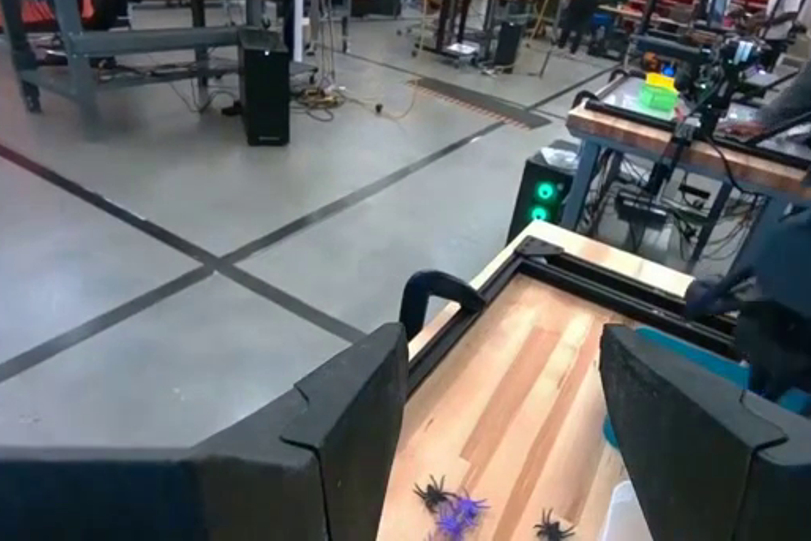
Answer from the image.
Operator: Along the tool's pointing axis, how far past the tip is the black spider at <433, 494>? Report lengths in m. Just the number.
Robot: 0.230
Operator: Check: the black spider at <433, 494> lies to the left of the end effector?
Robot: yes
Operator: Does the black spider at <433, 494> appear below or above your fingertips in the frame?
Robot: below
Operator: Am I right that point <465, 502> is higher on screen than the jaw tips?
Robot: no
